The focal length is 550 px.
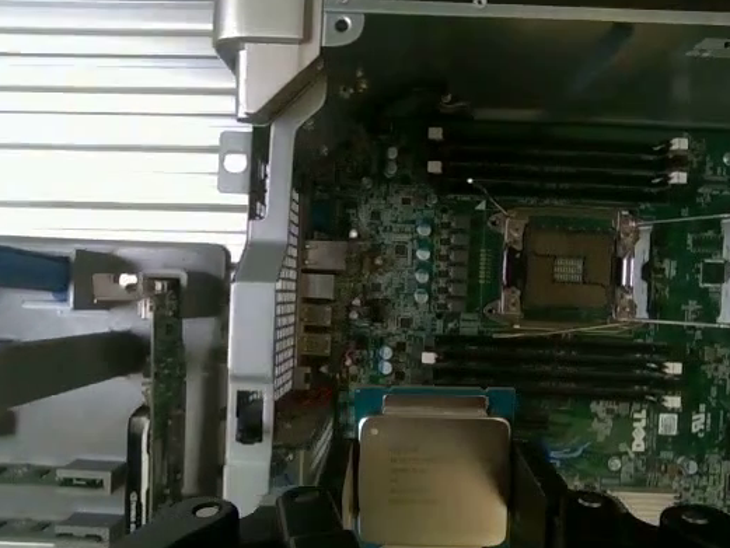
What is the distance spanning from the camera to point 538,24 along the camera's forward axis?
209mm

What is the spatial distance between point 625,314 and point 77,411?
364mm

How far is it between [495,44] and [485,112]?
0.117 meters

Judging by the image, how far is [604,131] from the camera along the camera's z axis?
1.141 ft

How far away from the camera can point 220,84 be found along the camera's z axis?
0.383 m

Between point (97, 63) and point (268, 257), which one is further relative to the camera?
point (97, 63)

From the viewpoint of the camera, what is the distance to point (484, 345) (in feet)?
1.132

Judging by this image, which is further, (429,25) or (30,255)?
(30,255)

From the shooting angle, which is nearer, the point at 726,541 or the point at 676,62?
the point at 726,541

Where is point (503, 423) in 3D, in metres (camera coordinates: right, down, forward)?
(0.035, 0.038, 0.136)

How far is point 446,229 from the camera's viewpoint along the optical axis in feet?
1.153

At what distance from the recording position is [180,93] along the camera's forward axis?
0.385 meters

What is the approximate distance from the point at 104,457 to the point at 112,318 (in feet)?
0.305

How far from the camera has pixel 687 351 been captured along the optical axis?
1.112 feet

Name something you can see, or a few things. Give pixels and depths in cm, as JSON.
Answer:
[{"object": "cpu", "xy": [433, 480], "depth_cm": 13.5}, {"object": "green motherboard", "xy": [725, 377], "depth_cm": 33.7}]

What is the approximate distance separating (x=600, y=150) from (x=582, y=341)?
12.1cm

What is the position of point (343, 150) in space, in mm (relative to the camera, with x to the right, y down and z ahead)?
(-13, -79, 360)

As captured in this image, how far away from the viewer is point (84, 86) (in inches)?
15.39
